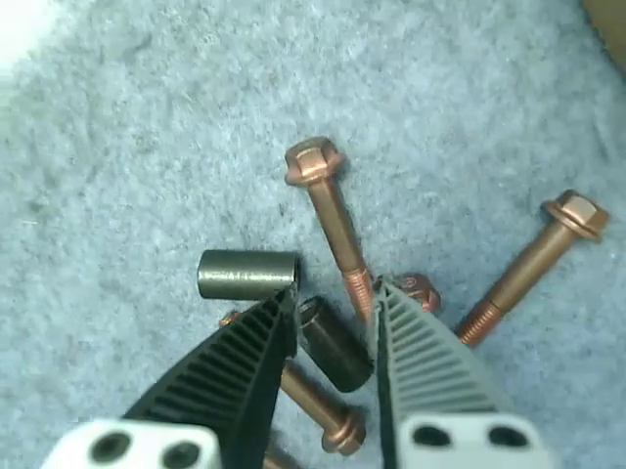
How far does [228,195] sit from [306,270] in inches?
1.56

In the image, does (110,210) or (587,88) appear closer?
(587,88)

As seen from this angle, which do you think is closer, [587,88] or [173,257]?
[587,88]

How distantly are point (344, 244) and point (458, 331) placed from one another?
5.7cm

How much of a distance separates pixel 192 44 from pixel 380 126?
0.215 ft

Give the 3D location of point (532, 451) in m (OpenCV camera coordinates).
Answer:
(0.032, 0.032, 0.065)

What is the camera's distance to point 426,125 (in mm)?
144

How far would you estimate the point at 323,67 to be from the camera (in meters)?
0.14

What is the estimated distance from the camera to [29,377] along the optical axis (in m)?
0.19

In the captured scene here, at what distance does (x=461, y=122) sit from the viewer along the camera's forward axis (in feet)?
0.47

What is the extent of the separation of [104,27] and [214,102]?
1.61 inches

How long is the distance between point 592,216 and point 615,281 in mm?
38

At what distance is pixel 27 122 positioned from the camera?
0.15 metres

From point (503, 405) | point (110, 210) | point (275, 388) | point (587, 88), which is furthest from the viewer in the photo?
point (110, 210)

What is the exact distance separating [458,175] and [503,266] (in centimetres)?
3.8

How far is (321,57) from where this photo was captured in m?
0.14

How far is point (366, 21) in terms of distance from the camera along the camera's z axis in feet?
0.44

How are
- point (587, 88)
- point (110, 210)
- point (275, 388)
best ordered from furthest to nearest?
point (110, 210) > point (587, 88) > point (275, 388)

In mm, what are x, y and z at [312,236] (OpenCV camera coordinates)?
(0, 1, 160)

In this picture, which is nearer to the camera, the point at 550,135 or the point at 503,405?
the point at 503,405

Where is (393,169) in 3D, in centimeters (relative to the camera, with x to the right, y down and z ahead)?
(2.7, -2.2, 15.0)

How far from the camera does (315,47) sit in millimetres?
138

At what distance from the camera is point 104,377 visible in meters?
0.19
